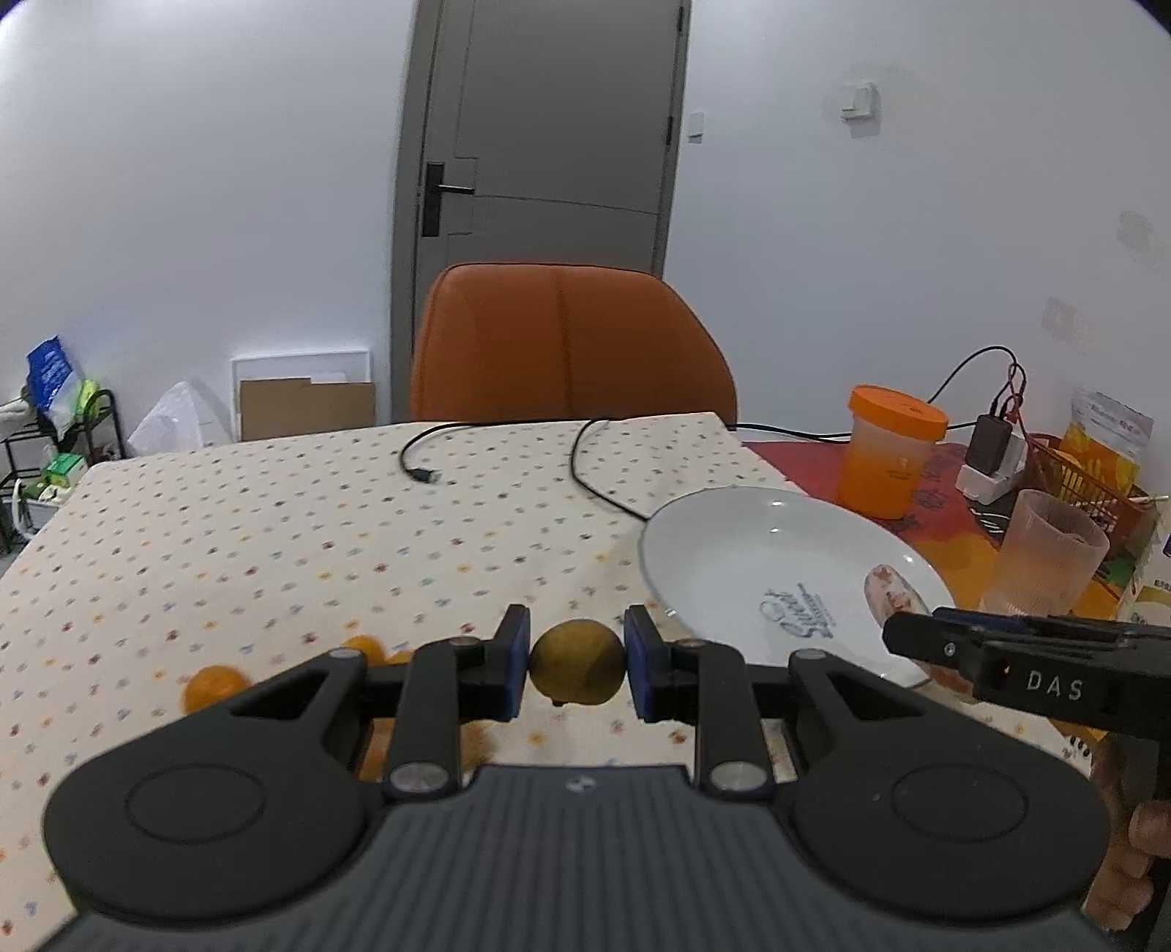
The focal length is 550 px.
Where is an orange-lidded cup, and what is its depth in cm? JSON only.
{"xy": [896, 428], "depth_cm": 41.4}
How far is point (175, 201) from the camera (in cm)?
111.5
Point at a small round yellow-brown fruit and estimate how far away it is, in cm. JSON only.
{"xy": [579, 659], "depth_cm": 12.9}
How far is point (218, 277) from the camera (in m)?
1.280
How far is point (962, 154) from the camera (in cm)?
63.4
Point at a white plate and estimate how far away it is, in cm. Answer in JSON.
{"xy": [762, 573], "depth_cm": 34.7}
